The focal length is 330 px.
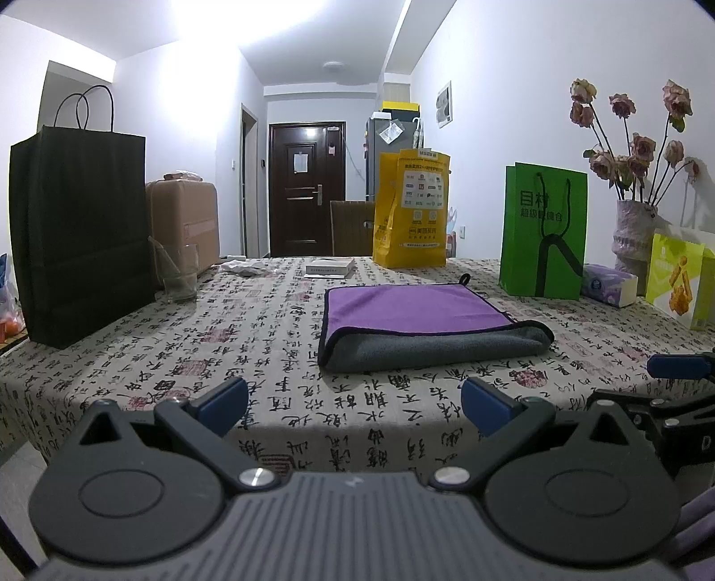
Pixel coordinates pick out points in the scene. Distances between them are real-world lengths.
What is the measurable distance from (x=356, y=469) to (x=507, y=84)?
1.880 metres

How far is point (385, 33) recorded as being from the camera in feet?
8.720

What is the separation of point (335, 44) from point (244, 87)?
122.7 centimetres

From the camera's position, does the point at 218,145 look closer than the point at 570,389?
No

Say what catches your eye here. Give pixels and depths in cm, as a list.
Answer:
- black paper bag (81, 232): 37.3 cm
- yellow bag (411, 210): 81.2 cm
- small white box (331, 267): 77.1 cm
- calligraphy-print cloth (268, 339): 42.7 cm
- green bag (543, 232): 59.2 cm
- purple towel (411, 308): 54.6 cm

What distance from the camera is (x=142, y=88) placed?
2.400m

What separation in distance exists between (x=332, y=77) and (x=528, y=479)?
5083 mm

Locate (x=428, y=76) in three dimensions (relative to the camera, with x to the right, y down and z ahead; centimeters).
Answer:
(71.6, -222.6, 274.1)

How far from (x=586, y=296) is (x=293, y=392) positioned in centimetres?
67.0

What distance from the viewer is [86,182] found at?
0.365 metres

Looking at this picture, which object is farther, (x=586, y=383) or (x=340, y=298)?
(x=340, y=298)

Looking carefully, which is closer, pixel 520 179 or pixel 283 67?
pixel 520 179

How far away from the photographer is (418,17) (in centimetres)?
209.9

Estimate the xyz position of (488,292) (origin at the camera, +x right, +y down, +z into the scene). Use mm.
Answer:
(273, -13, 656)

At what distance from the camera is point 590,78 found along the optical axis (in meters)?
0.781

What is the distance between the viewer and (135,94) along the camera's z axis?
94.72 inches

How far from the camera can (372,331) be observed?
378mm

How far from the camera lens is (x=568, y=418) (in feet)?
0.261
